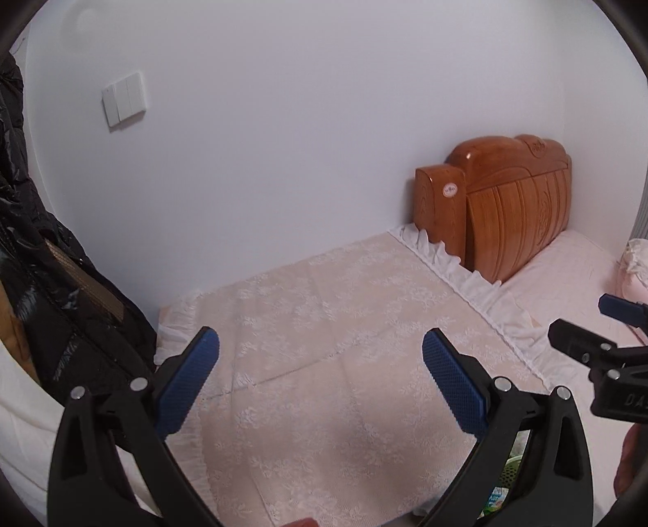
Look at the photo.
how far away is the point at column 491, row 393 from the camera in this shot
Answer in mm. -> Its depth is about 64 mm.
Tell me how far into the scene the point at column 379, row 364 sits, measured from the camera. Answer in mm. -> I'd estimate 391 mm.
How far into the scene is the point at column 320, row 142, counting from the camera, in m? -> The point at column 320, row 142 sits about 0.515 m away.
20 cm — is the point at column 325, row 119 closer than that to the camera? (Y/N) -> N.
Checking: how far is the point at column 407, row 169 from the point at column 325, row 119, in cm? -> ~27.3 cm
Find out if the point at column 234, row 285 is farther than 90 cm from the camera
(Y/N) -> N.
